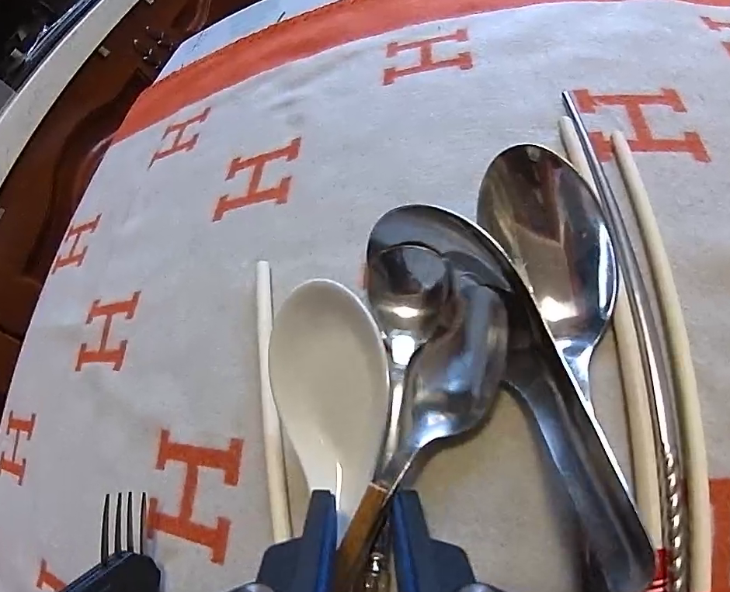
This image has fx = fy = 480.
Looking through the camera, the spot at pixel column 329, row 266 is about 0.18 m away.
The actual distance between the wooden-handled spoon at column 450, row 382 and the spot at pixel column 248, row 468 is close to 0.08 m.
The spot at pixel column 703, row 454 lies at roughly 0.09 m from the camera.
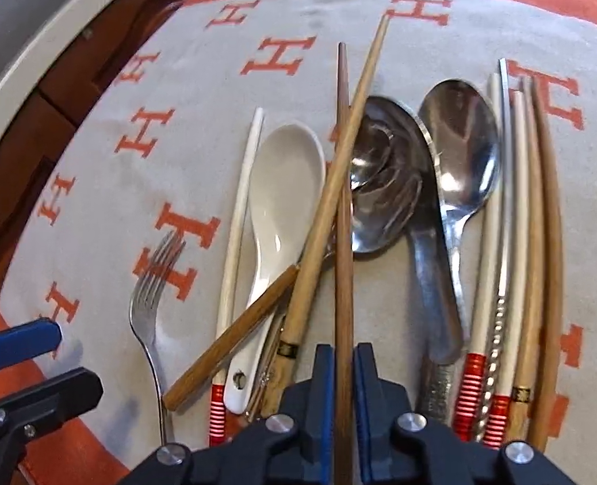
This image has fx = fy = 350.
Looking through the camera, the steel fork at column 148, row 291 is about 0.17 m away.
The actual distance between the white ceramic spoon at column 278, row 187 and the dark wooden chopstick at column 342, row 210 is close to 0.03 m.
The spot at pixel column 328, row 328 lies at roughly 0.14 m from the camera.
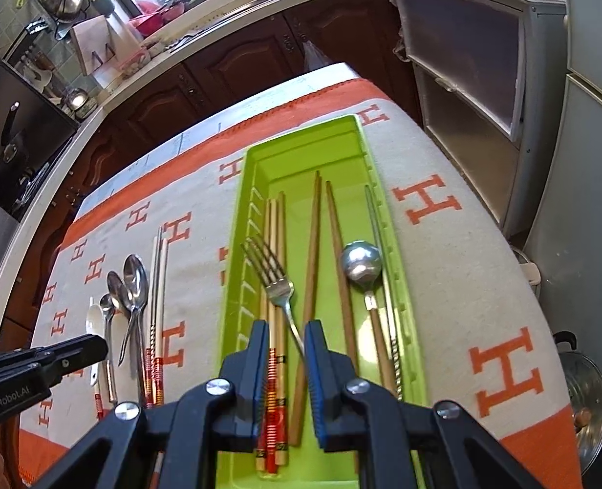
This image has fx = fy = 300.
Looking through the camera, the fork at column 272, row 286 is about 0.22 m away.
The actual distance between the fork at column 272, row 286 and the spot at pixel column 125, row 88 is close to 1.01 m.
The green utensil tray at column 236, row 257 lies at roughly 0.22 m from the camera.
